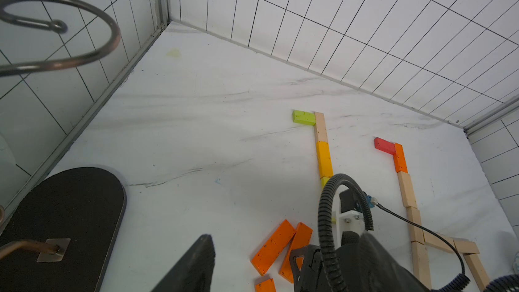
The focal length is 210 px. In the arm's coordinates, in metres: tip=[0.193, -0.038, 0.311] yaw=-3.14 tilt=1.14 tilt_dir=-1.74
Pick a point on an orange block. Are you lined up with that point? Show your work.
Orange block: pixel (278, 242)
Where the gripper would land if lowered straight down: (211, 276)
Error right in the picture ≈ 0.103 m
Error up in the picture ≈ 0.048 m
Picture right, in the arm's axes = (cos(yaw), sin(yaw)) = (cos(-3.14), sin(-3.14)) = (-1.000, -0.002)
Picture up, in the arm's axes = (-sin(yaw), cos(yaw)) = (0.002, -1.000)
Move = error right * picture right + error up * picture up = 0.103 * (-1.000, -0.002) + 0.048 * (0.002, -1.000) = (-0.103, -0.048) m
New position = tip + move = (0.193, -0.038) + (-0.103, -0.048) = (0.090, -0.086) m
Distance to move = sqrt((-0.103)^2 + (-0.048)^2) = 0.114 m
Lined up (within 0.02 m)? 0.114 >= 0.02, so no
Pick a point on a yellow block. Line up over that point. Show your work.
Yellow block: pixel (325, 165)
Where the gripper would land if lowered straight down: (211, 276)
Error right in the picture ≈ 0.215 m
Error up in the picture ≈ 0.205 m
Picture right, in the arm's axes = (cos(yaw), sin(yaw)) = (cos(-3.14), sin(-3.14)) = (-1.000, -0.002)
Picture up, in the arm's axes = (-sin(yaw), cos(yaw)) = (0.002, -1.000)
Move = error right * picture right + error up * picture up = 0.215 * (-1.000, -0.002) + 0.205 * (0.002, -1.000) = (-0.215, -0.205) m
New position = tip + move = (0.193, -0.038) + (-0.215, -0.205) = (-0.022, -0.243) m
Distance to move = sqrt((-0.215)^2 + (-0.205)^2) = 0.297 m
Lined up before the move (within 0.02 m)? 0.297 >= 0.02, so no
